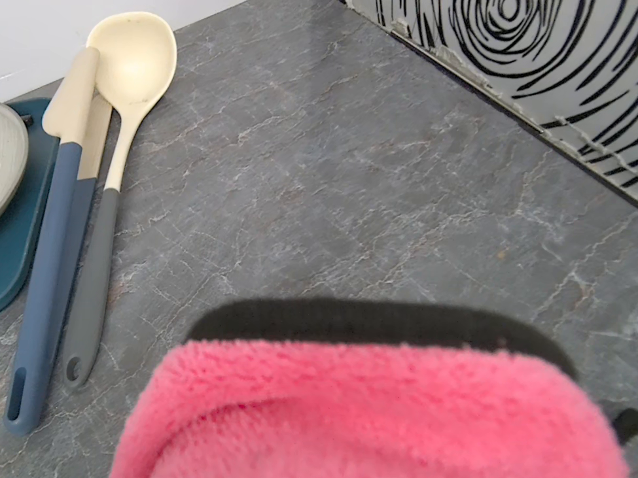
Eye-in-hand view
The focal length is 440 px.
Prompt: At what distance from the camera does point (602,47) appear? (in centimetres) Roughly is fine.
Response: 36 cm.

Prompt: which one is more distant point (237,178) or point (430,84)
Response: Point (430,84) is the more distant one.

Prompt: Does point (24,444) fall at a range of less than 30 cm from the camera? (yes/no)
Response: yes

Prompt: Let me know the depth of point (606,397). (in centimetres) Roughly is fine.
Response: Somewhere near 23 cm.

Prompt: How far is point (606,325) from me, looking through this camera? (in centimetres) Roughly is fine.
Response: Roughly 25 cm.

